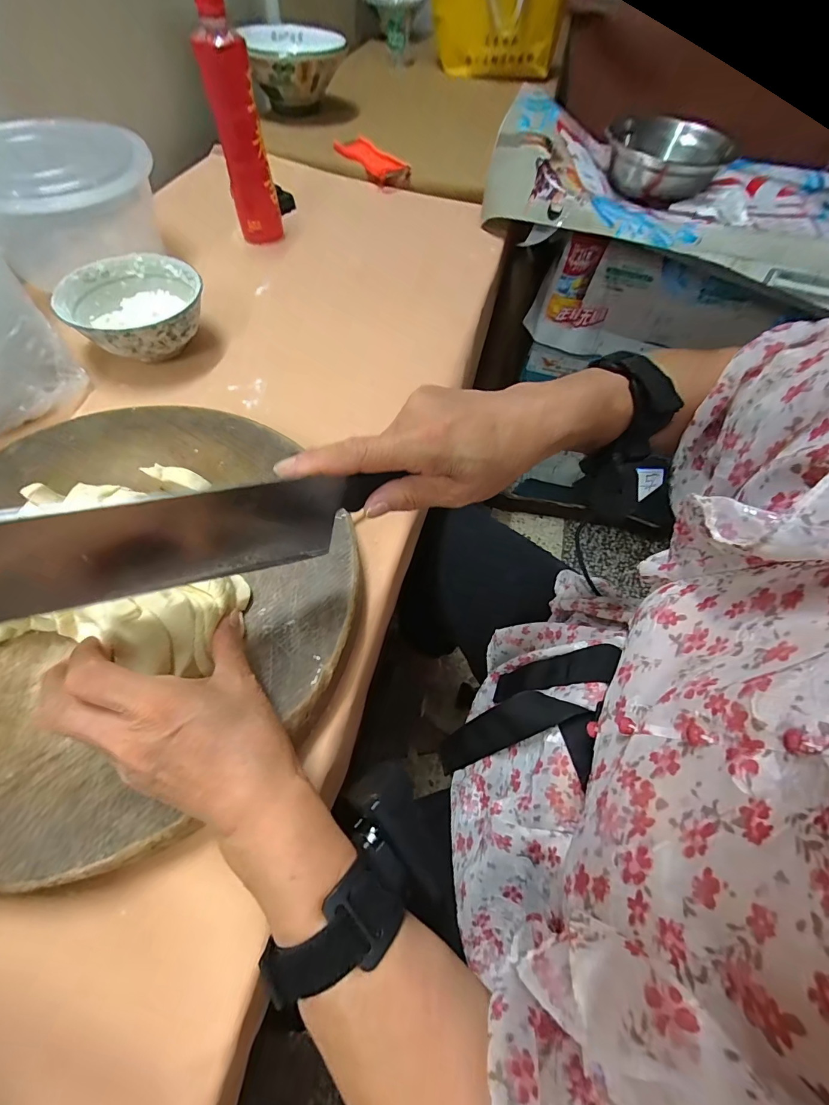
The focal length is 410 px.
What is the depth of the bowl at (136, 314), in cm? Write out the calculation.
Edge pixels: (50, 307), (200, 307)
True span ≈ 17.3 cm
Span in pixels = 200 − 50 = 150 px
Distance = focal length × true span ÷ span in pixels = 410 × 17.3 ÷ 150 = 47.3 cm
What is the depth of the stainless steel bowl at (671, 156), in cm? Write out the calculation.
Edge pixels: (611, 157), (735, 157)
True span ≈ 19.8 cm
Span in pixels = 735 − 611 = 124 px
Distance = focal length × true span ÷ span in pixels = 410 × 19.8 ÷ 124 = 65.5 cm
